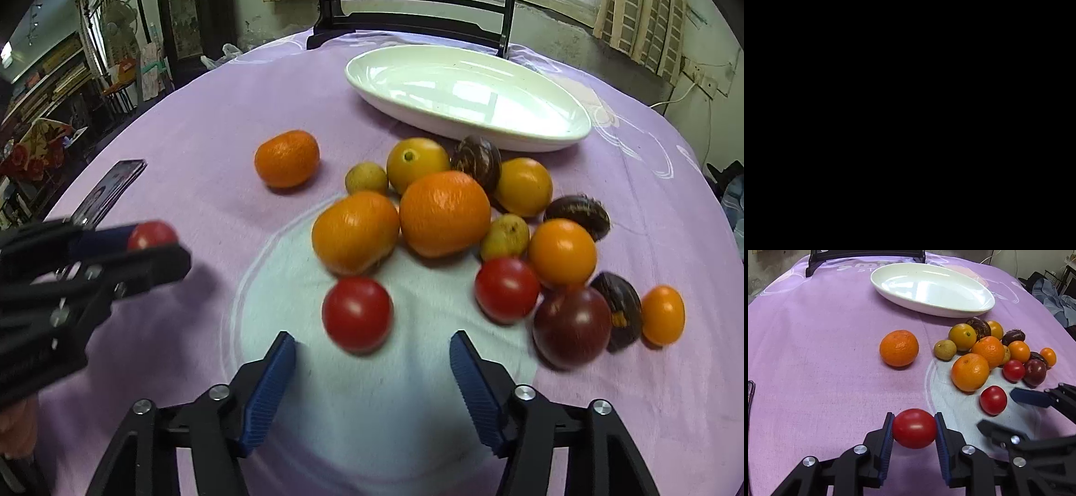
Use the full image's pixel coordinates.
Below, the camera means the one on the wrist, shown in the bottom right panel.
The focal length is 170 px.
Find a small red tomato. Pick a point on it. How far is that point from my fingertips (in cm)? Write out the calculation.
Where the fingertips would meet: pixel (913, 420), depth ≈ 13.1 cm
Small red tomato: pixel (914, 428), depth ≈ 10.3 cm
Ahead = object depth − fingertip depth = 10.3 − 13.1 = -2.8 cm
Right of the fingertips ≈ 0.1 cm
Down from the fingertips ≈ -0.2 cm
Total distance = √(ahead² + right² + down²) = √((-2.8)² + 0.1² + (-0.2)²) = 2.8 cm
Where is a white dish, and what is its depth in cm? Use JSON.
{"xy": [933, 289], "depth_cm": 33.2}
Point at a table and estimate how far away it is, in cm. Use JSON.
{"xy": [819, 338], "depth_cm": 20.6}
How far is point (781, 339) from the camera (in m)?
0.196
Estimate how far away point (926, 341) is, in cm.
23.0
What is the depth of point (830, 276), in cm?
33.6
